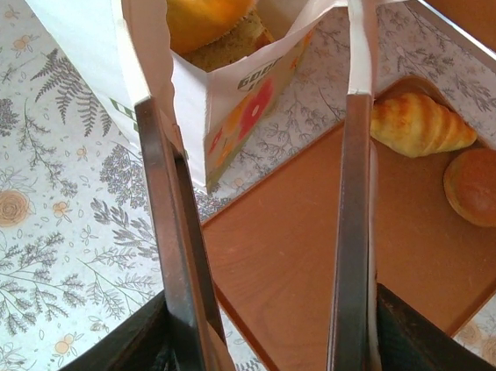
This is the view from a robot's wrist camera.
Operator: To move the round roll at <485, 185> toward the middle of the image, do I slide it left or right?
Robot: left
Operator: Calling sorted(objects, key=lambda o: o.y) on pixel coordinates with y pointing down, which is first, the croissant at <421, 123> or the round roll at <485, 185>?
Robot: the croissant
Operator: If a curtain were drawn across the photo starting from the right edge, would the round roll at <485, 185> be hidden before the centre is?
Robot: yes
